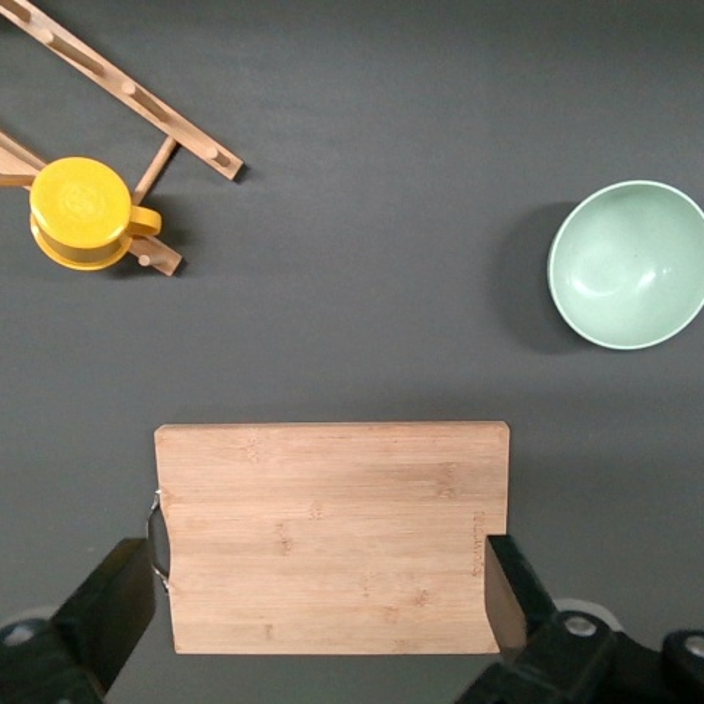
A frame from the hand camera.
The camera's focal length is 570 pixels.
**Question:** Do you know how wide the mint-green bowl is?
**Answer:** About 13.5 centimetres, judging by the image.

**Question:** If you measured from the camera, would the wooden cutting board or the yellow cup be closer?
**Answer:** The yellow cup is closer to the camera.

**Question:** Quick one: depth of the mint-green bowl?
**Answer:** 49.1 centimetres, roughly.

